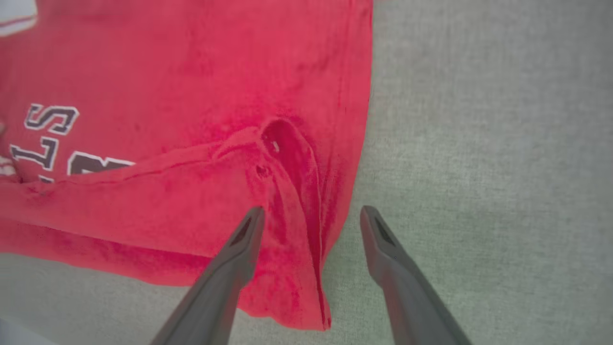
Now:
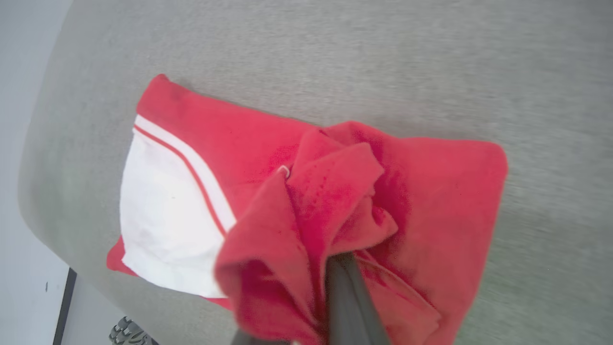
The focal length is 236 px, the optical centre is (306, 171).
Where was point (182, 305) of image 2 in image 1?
[84, 297]
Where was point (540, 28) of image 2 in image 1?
out of view
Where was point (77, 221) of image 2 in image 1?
out of view
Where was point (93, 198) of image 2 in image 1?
out of view
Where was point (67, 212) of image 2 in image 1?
out of view
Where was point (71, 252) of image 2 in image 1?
out of view
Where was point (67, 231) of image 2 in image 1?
out of view
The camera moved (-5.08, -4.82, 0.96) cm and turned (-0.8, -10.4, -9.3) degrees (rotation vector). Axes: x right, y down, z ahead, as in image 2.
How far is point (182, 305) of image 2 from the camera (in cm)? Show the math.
In image 1: (84, 297)
Lens distortion: too large to triangulate
Estimated depth: about 21.2 cm
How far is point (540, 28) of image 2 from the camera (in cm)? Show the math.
In image 1: out of view, so can't triangulate
Estimated depth: about 13.0 cm
